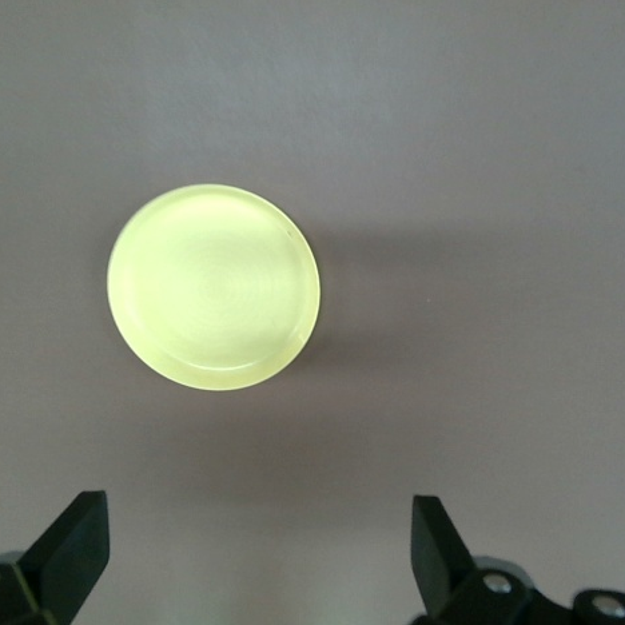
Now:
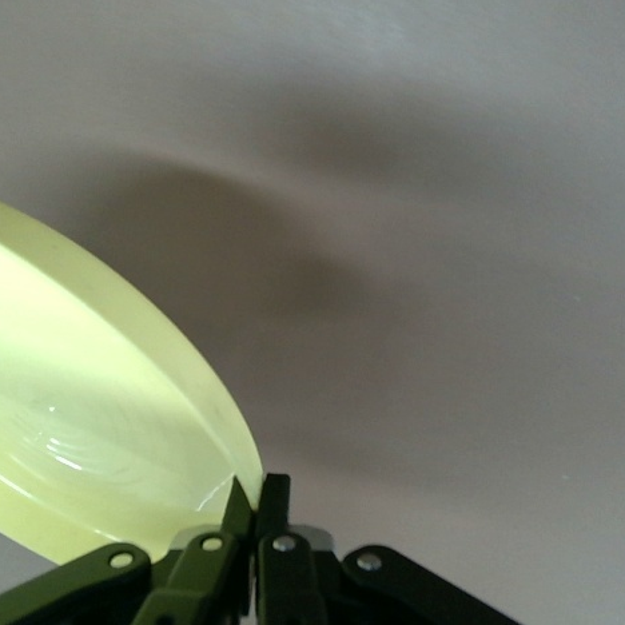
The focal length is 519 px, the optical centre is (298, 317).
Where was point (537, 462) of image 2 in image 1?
[405, 295]
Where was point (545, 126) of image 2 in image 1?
[304, 59]
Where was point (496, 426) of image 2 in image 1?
[363, 275]
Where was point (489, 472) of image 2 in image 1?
[375, 314]
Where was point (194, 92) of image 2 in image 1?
[93, 101]
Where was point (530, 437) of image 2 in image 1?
[390, 276]
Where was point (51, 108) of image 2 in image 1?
[9, 137]
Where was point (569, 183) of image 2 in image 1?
[334, 89]
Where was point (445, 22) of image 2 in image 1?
[223, 17]
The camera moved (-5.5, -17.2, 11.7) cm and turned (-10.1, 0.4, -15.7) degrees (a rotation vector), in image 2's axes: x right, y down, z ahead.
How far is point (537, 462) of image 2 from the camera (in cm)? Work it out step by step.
In image 1: (405, 295)
Lens distortion: small
With the camera's turn undone = (405, 295) rotated by (10.1, -0.4, 15.7) degrees = (418, 233)
Parallax in y = 233 − 462 = -229 px
Pixels from centre = 233 − 317 = -84 px
Depth = (focal length × move down − pixels from centre × move ahead) ÷ parallax = (519 × (-17.2) − (-84) × 11.7) ÷ (-229) = (-8926.8 − (-982.8)) ÷ (-229) = -7944 ÷ (-229) = 34.7 cm
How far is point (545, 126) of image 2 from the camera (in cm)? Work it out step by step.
In image 1: (304, 59)
Lens distortion: small
With the camera's turn undone = (304, 59) rotated by (10.1, -0.4, 15.7) degrees = (392, -53)
Parallax in y = -53 − 126 = -179 px
Pixels from centre = -53 − 317 = -370 px
Depth = (focal length × move down − pixels from centre × move ahead) ÷ parallax = (519 × (-17.2) − (-370) × 11.7) ÷ (-179) = (-8926.8 − (-4329)) ÷ (-179) = -4597.8 ÷ (-179) = 25.7 cm
